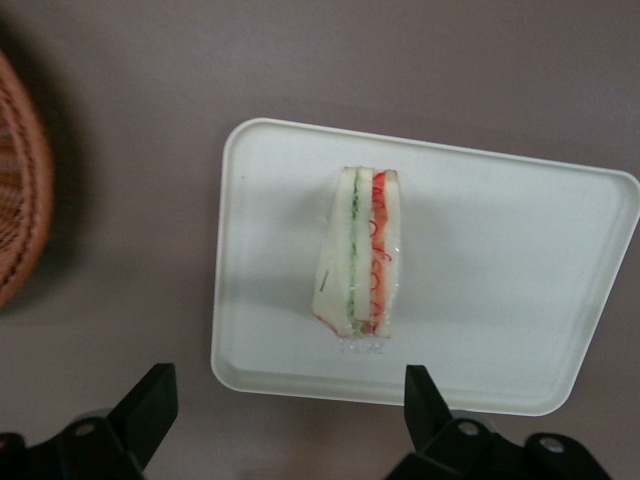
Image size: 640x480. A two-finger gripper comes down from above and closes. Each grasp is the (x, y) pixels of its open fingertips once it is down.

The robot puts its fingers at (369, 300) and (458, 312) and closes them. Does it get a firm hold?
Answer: No

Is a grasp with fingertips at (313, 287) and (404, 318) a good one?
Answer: Yes

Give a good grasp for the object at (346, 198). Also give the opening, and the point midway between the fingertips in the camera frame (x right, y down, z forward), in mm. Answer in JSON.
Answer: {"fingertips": [[308, 291], [417, 287]], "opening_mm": 82, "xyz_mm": [30, 33, 291]}

